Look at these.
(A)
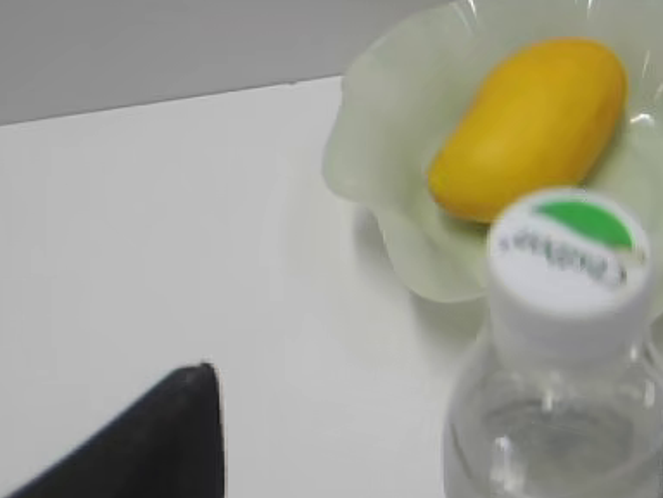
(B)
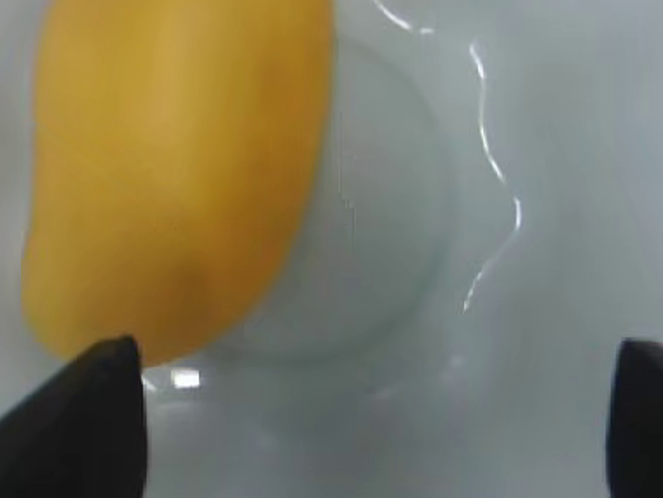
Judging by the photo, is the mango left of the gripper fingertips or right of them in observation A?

Right.

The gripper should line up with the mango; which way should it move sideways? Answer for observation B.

Left.

